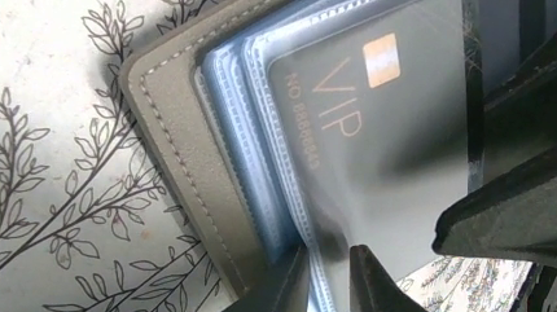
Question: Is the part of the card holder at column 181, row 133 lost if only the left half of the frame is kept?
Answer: no

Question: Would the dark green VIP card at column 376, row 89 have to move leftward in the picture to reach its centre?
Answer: yes

